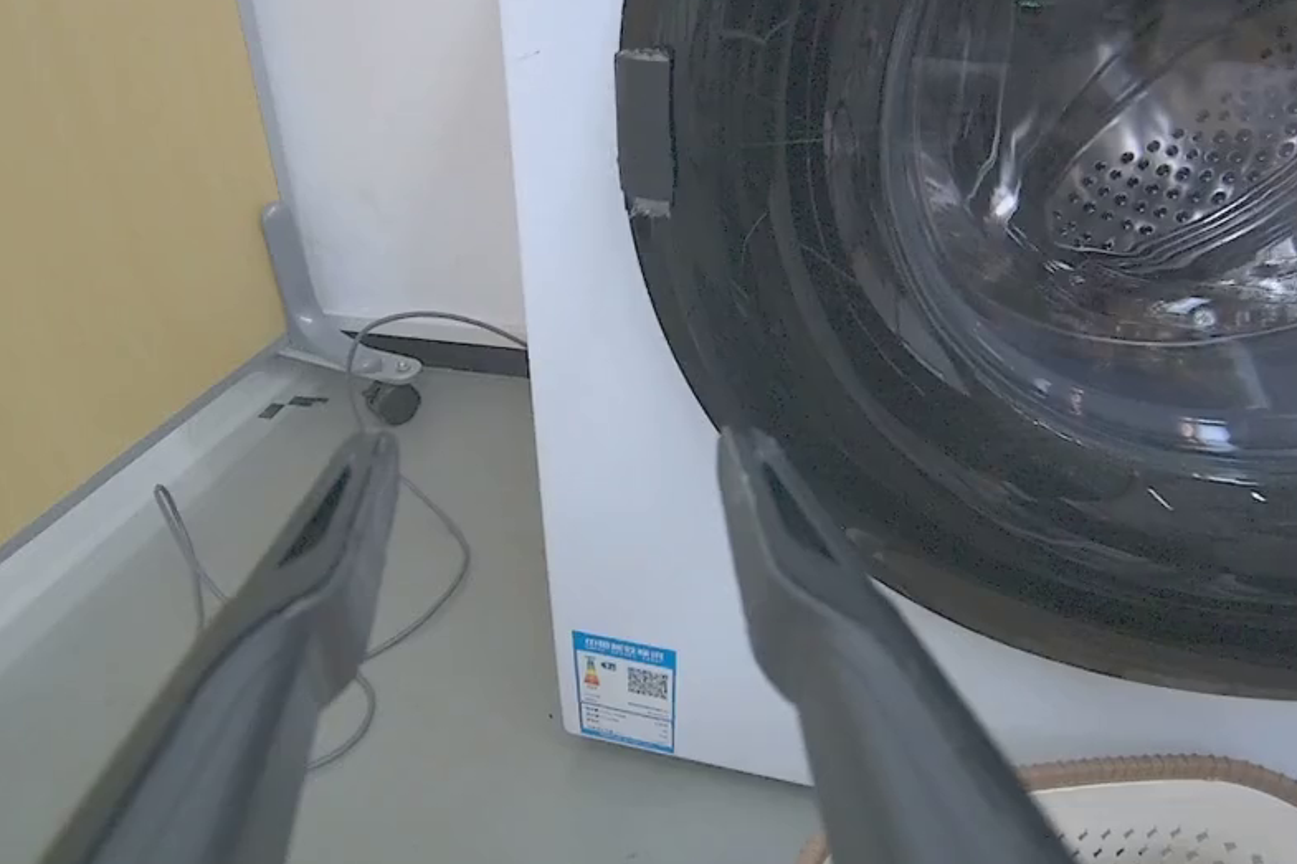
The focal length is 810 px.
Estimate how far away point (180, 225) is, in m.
0.878
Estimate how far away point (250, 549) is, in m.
0.842
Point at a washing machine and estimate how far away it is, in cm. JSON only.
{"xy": [1078, 146], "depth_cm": 33.2}
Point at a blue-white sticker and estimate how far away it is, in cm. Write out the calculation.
Position in the image: (622, 669)
Endpoints: (576, 690), (674, 694)
Span in pixels = sqrt((674 - 576)**2 + (694 - 690)**2) = 98 px
Real span ~ 6.8 cm
Distance = focal length * real span / span in pixels = 810 * 6.8 / 98 = 56.2 cm
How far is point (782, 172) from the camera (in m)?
0.316
